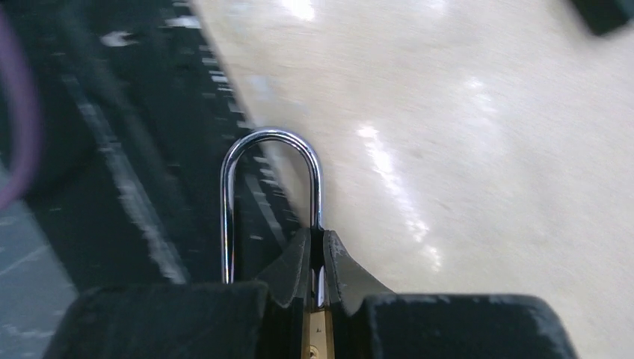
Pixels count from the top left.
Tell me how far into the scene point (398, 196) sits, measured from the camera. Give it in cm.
Approx. 15.6 centimeters
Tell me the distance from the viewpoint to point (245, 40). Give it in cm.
Approx. 14.6 centimeters
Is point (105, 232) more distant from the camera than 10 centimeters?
Yes
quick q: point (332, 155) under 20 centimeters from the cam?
Yes
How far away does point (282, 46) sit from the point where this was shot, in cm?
Approx. 14.7 centimeters
